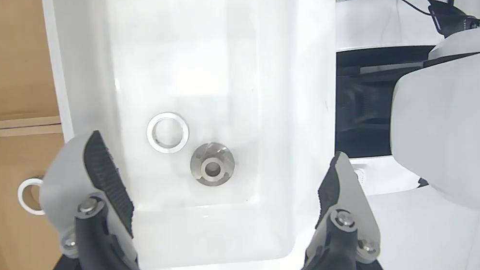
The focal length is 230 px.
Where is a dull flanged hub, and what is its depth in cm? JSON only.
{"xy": [211, 167], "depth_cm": 28.5}
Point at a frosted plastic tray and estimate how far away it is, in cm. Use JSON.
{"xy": [51, 29], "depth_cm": 17.2}
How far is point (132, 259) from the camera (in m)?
0.078
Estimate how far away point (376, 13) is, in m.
0.598
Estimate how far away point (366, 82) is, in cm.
69.1
